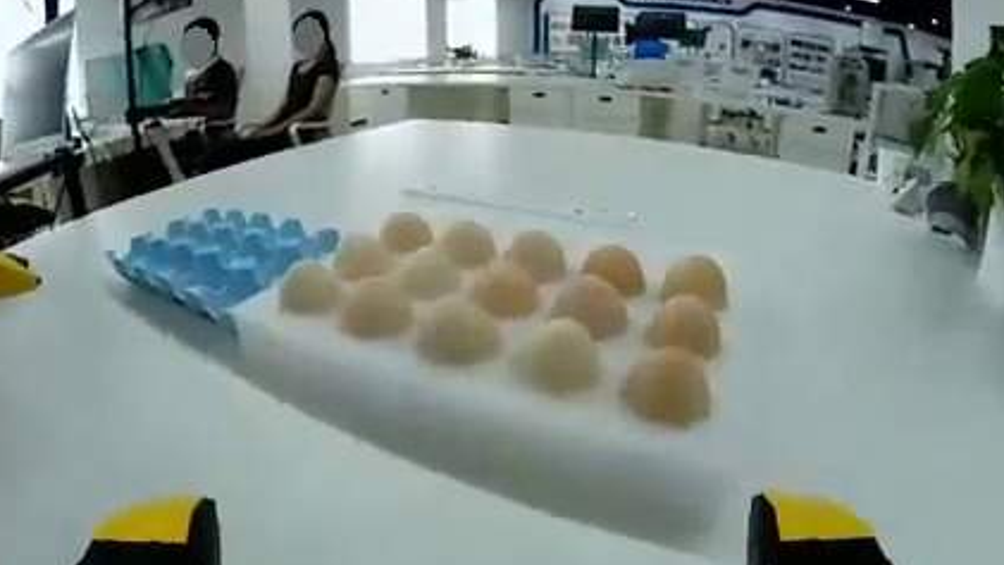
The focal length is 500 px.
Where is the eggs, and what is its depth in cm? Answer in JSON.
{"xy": [511, 311], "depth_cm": 28.4}
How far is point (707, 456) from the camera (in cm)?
18.2
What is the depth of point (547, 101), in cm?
286.8
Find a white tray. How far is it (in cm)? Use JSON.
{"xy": [499, 437], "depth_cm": 21.6}
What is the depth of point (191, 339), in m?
0.314
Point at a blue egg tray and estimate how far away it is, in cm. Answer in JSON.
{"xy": [218, 263], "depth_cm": 36.1}
